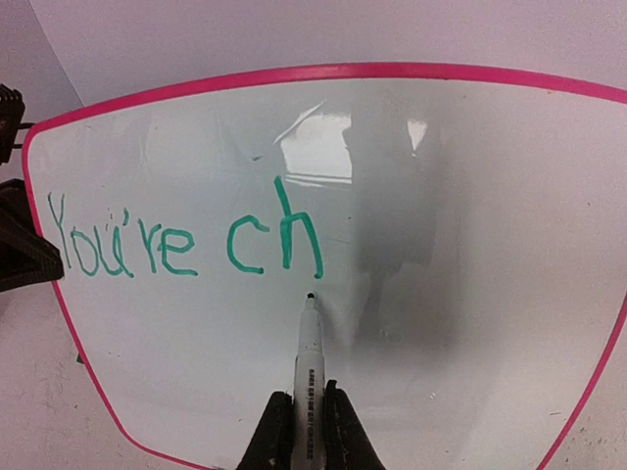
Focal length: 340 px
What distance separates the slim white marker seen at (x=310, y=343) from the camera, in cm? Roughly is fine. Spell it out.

eleven centimetres

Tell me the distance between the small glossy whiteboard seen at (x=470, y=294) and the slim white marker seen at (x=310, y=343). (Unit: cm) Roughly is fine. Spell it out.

seven centimetres

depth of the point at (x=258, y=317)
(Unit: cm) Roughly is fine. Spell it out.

sixteen centimetres

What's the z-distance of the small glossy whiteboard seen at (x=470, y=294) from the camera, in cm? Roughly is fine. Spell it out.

thirteen centimetres

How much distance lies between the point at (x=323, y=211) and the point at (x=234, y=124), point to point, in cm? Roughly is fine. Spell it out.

five centimetres

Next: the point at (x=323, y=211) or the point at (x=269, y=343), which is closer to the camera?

the point at (x=323, y=211)

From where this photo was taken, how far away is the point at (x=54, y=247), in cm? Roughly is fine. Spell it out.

eighteen centimetres

